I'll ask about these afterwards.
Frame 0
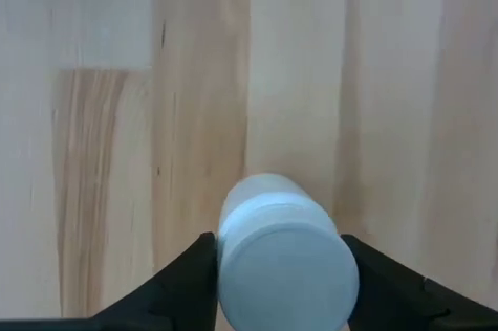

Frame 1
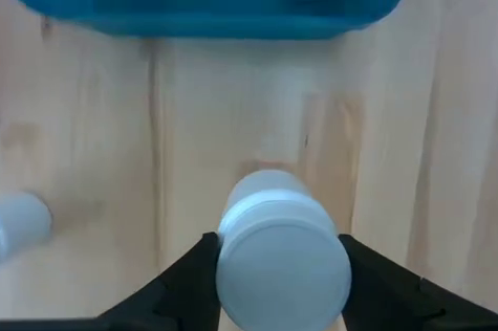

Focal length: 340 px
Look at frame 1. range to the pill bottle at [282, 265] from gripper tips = 0.022 meters
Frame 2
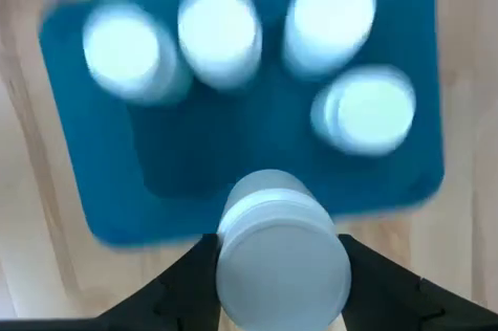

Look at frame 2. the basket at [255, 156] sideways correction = Left by 0.005 meters
